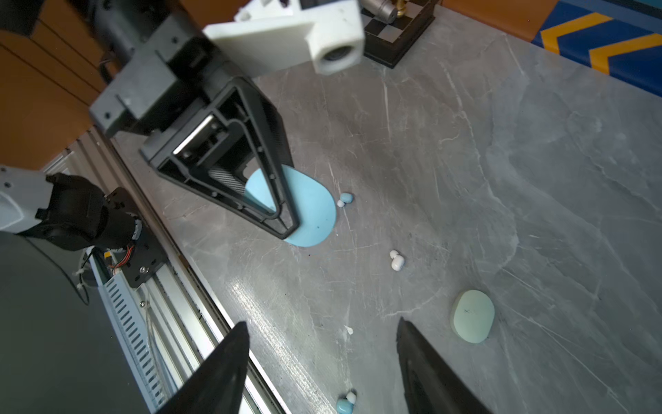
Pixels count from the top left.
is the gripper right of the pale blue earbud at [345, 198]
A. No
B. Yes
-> A.
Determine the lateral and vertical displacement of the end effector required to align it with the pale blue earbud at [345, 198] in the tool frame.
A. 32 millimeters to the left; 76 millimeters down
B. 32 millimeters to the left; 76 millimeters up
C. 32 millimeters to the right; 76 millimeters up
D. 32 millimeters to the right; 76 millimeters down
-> D.
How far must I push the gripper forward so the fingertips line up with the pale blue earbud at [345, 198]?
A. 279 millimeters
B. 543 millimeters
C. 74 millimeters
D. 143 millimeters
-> A.
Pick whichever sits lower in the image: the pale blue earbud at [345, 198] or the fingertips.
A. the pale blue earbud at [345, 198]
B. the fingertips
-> B.
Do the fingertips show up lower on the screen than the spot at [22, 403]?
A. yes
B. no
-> B.
